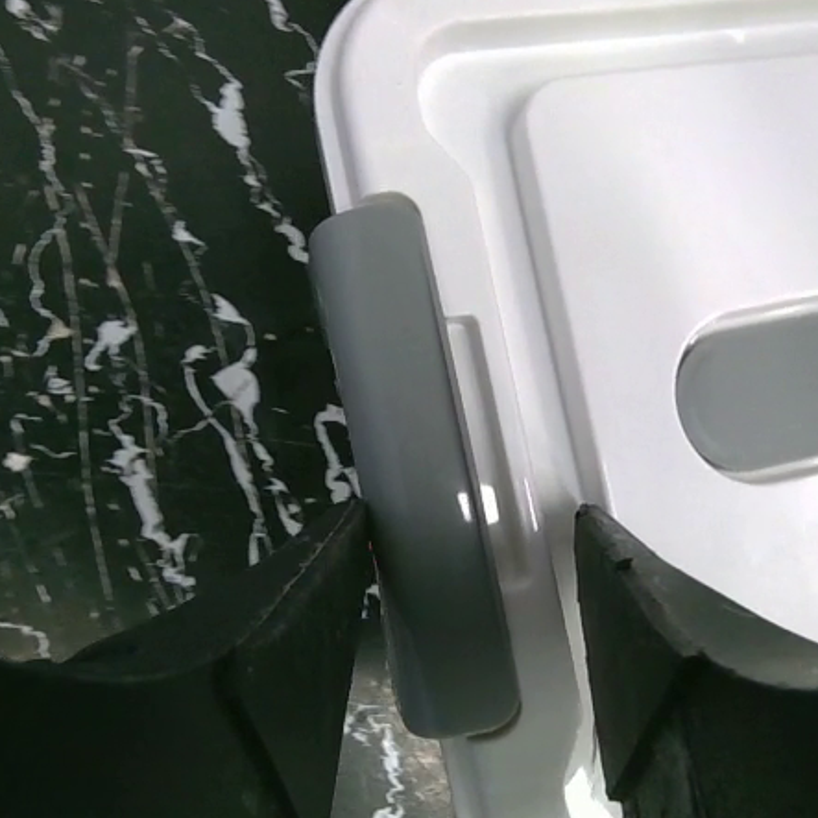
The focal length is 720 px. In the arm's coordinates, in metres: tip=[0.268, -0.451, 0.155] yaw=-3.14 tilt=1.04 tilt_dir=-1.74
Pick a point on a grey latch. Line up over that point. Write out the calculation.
Grey latch: pixel (453, 671)
Spot straight below the gripper: (469, 523)
Error right in the image ≈ -0.007 m
Error up in the image ≈ -0.027 m
Image right, in the arm's axes = (cos(yaw), sin(yaw)) = (cos(-3.14), sin(-3.14)) = (-1.000, -0.002)
Image up, in the arm's axes = (-sin(yaw), cos(yaw)) = (0.002, -1.000)
Move = error right * image right + error up * image up = -0.007 * (-1.000, -0.002) + (-0.027) * (0.002, -1.000) = (0.007, 0.027) m
Goal = tip + move = (0.268, -0.451) + (0.007, 0.027) = (0.275, -0.424) m
Distance to move = sqrt(0.007^2 + 0.027^2) = 0.028 m
Lined up to begin with (within 0.02 m)? 0.028 >= 0.02, so no
